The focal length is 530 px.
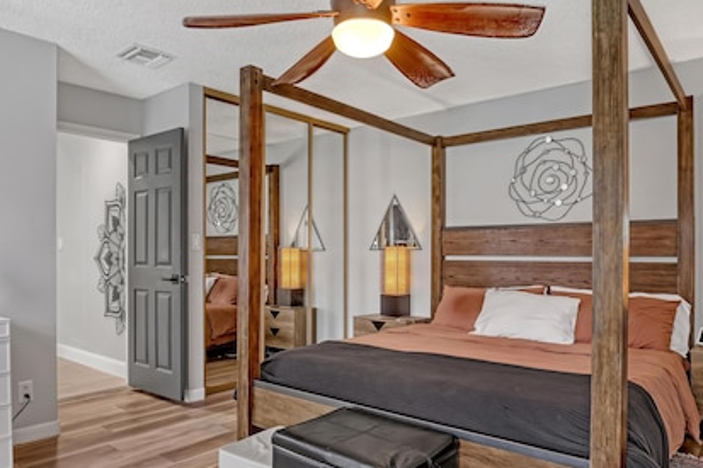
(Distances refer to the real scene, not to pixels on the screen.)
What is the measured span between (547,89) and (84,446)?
171 inches

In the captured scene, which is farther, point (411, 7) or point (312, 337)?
point (312, 337)

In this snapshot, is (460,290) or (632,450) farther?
(460,290)

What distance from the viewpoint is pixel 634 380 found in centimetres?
247

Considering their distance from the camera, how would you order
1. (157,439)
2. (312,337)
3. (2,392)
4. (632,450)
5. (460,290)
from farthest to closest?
(312,337) > (460,290) > (157,439) > (2,392) > (632,450)

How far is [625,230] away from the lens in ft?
6.25

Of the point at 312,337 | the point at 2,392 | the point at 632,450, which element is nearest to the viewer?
the point at 632,450

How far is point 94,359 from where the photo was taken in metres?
5.51

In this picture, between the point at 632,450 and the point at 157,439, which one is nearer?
the point at 632,450

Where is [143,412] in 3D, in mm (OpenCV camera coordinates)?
(-1597, 1376, 4018)

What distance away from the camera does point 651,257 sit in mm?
3904

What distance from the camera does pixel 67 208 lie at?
236 inches

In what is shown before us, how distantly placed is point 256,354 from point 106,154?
3486mm

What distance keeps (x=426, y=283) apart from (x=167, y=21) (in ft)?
10.3

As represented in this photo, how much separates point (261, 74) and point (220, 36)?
684 mm

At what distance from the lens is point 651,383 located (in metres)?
2.53

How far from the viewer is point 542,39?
3472 millimetres

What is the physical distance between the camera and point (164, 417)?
12.8ft

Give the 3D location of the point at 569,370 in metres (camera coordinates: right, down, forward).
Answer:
(1.10, 0.69, 2.67)

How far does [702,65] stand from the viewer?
3.79 meters

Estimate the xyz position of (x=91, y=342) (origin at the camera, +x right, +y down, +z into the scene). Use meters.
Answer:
(-2.79, 1.17, 5.61)

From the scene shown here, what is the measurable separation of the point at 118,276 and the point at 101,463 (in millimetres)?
2575

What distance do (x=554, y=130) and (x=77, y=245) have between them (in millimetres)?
5037
